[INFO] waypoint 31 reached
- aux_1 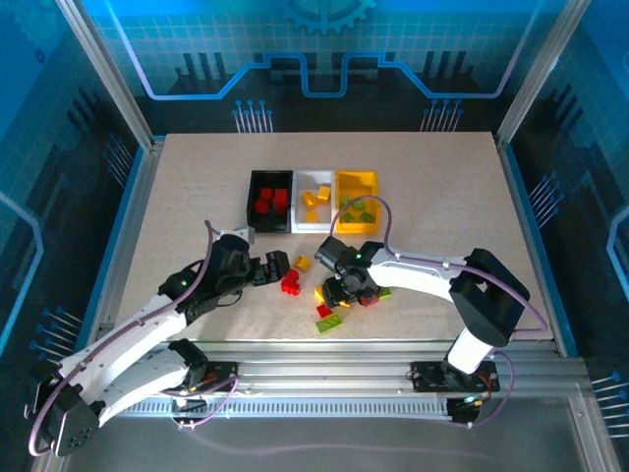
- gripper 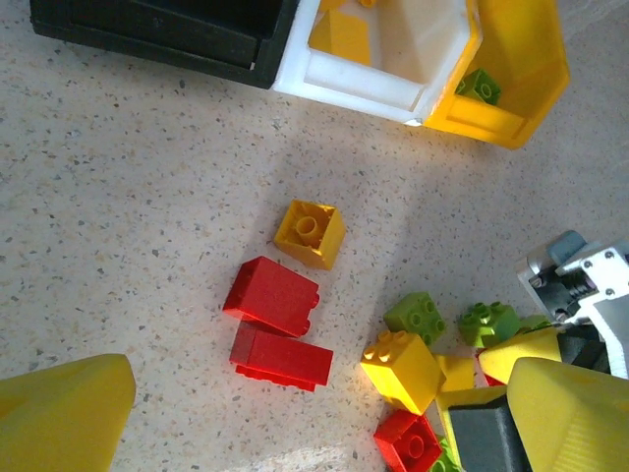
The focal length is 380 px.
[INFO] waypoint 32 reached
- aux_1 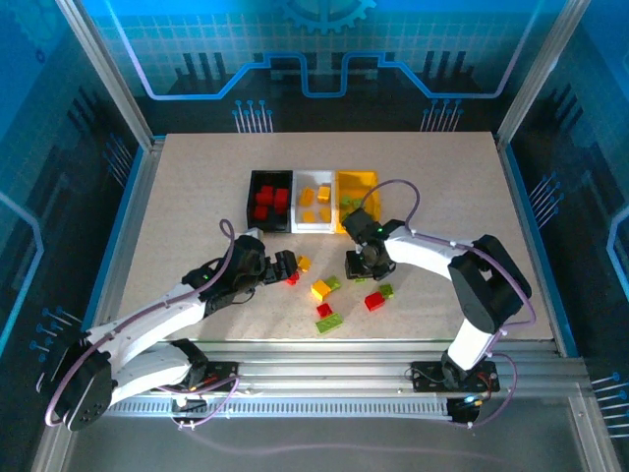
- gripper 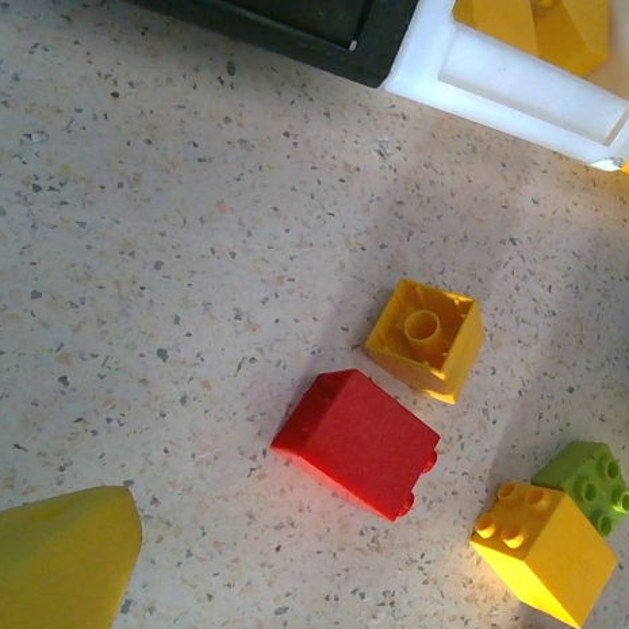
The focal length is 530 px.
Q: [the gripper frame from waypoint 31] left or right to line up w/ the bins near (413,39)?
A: Right
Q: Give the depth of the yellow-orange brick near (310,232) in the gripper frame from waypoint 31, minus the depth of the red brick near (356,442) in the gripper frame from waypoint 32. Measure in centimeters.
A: 7.3 cm
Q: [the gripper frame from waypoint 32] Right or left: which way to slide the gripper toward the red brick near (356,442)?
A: Left
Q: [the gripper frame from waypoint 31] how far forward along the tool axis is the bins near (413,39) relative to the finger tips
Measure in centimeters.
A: Roughly 25.7 cm
